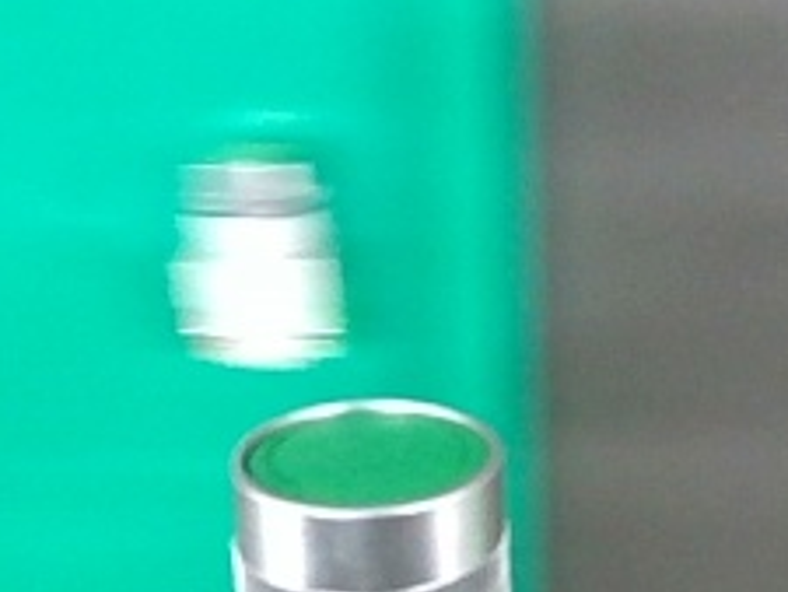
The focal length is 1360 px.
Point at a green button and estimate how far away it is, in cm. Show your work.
Position in the image: (355, 460)
Endpoints: (250, 457), (492, 457)
Apparent span = 492 − 250 = 242 px
True span ≈ 2.8 cm
Distance from the camera = focal length × true span ÷ apparent span = 1360 × 2.8 ÷ 242 = 15.7 cm
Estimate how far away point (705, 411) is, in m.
0.447
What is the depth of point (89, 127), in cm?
40.3
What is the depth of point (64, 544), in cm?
46.4
